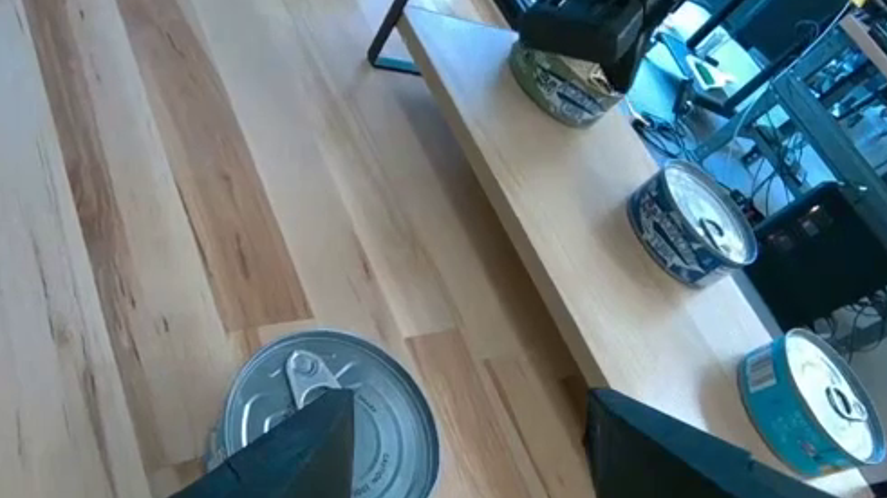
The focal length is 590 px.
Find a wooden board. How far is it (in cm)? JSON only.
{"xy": [662, 336], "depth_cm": 34.2}
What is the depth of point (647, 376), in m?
0.316
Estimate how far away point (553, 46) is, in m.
0.306
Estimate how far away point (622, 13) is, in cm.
29.5
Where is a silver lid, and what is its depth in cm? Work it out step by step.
Pixel: (707, 208)
Opposite edges: (667, 164), (752, 260)
Apparent size = √((752 - 667)² + (260 - 164)²) = 128 px
True size ≈ 8.4 cm
Distance from the camera = focal length × true size / apparent size = 590 × 8.4 / 128 = 38.7 cm
